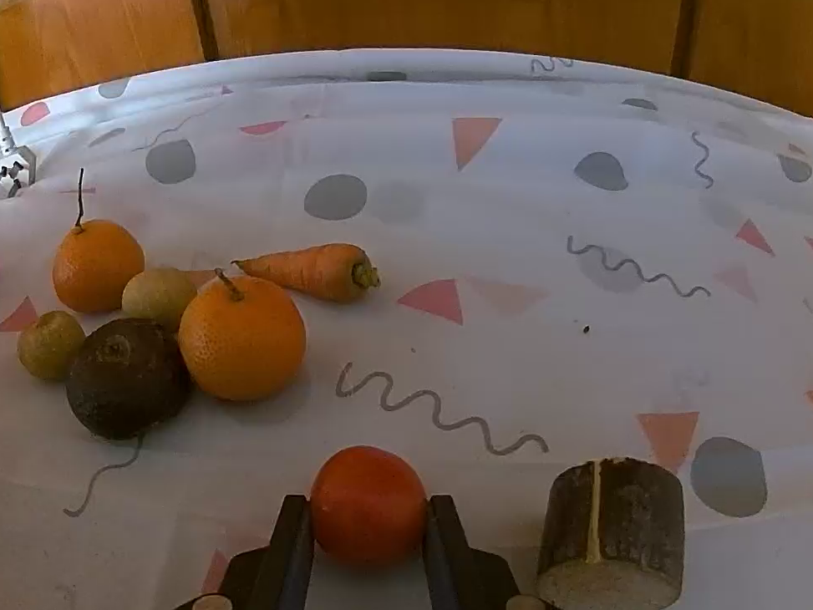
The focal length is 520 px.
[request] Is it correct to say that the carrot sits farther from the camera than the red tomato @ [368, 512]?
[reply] yes
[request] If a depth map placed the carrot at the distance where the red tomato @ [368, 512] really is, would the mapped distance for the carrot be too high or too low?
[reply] too low
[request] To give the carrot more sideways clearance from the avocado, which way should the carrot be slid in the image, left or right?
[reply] right
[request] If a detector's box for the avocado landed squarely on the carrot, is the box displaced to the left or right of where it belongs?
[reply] right
